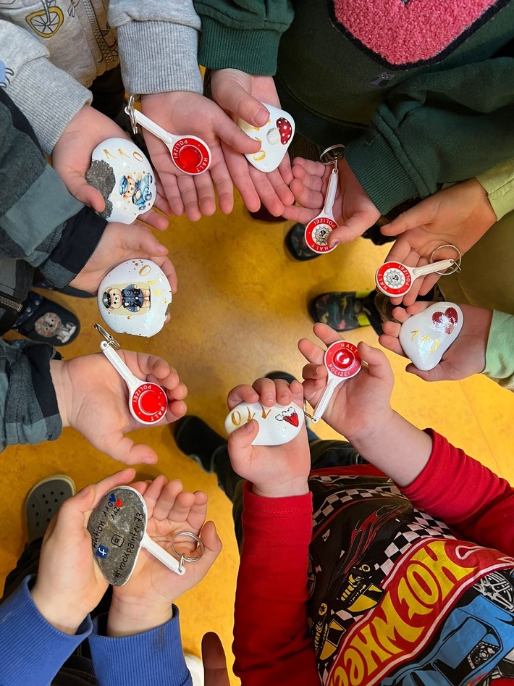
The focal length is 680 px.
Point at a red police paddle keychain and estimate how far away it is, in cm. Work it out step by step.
Pixel: (138, 389)
Endpoints: (95, 324), (159, 420)
Apparent span = sqrt((159 - 95)^2 + (420 - 324)^2) = 115 px
Real span: about 9.8 cm
Distance = focal length * real span / apparent span = 680 * 9.8 / 115 = 57.9 cm
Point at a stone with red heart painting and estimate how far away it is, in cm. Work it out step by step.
Pixel: (268, 421)
Endpoints: (226, 419), (302, 424)
Apparent span = sqrt((302 - 226)^2 + (424 - 419)^2) = 76 px
Real span: about 6.5 cm
Distance = focal length * real span / apparent span = 680 * 6.5 / 76 = 58.2 cm
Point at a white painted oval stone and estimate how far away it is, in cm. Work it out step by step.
Pixel: (122, 180)
Endpoints: (109, 138), (134, 219)
Apparent span = sqrt((134 - 109)^2 + (219 - 138)^2) = 85 px
Real span: about 7.0 cm
Distance = focal length * real span / apparent span = 680 * 7.0 / 85 = 56.0 cm
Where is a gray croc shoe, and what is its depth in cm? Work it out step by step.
Pixel: (46, 503)
Endpoints: (27, 541), (64, 474)
Apparent span = sqrt((64 - 27)^2 + (541 - 474)^2) = 77 px
Real span: about 8.0 cm
Distance = focal length * real span / apparent span = 680 * 8.0 / 77 = 70.6 cm
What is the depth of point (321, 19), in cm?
52.4
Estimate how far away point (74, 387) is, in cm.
55.7
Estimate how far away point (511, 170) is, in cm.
58.2
